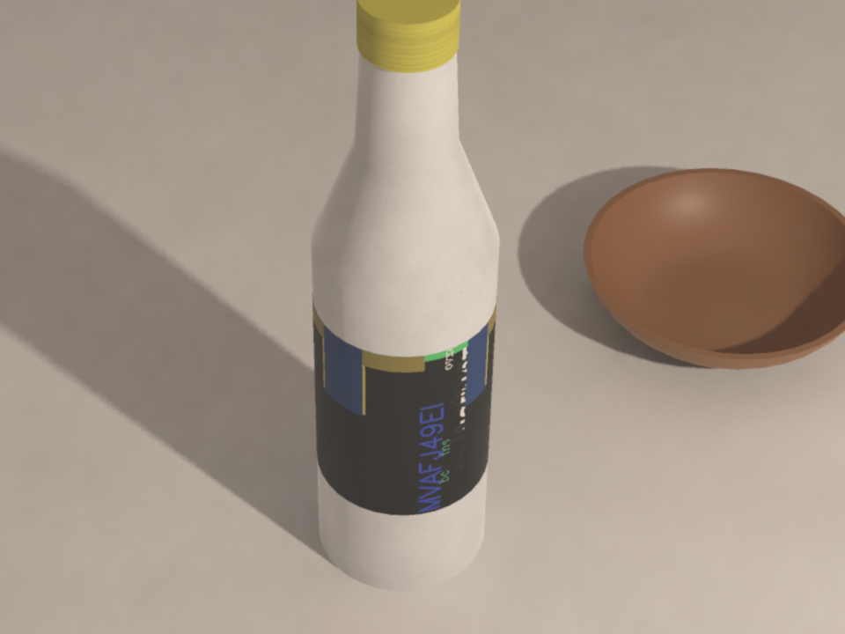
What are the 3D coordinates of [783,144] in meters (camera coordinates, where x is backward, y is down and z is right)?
(-0.918, -0.076, 0.161)

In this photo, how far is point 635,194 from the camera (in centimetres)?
85.1

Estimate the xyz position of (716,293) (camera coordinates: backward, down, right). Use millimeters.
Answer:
(-840, -9, 120)

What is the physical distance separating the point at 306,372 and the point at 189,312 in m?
0.06

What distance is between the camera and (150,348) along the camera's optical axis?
2.681ft

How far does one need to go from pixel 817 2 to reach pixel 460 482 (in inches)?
15.97

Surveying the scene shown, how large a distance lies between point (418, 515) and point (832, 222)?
0.24m

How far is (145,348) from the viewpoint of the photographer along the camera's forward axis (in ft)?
2.68

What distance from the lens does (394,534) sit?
2.325 feet

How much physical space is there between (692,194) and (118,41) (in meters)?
0.29

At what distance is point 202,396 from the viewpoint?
79.8cm

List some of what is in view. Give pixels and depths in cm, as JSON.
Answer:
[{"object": "bowl", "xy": [721, 267], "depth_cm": 85.2}]

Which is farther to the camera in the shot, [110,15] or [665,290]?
[110,15]

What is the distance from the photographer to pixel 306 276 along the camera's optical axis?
0.85 meters

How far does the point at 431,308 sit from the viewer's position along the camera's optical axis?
2.094 ft

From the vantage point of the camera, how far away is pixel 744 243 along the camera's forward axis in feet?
2.82

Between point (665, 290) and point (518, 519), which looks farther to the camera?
point (665, 290)

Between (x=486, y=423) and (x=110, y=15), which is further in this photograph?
(x=110, y=15)
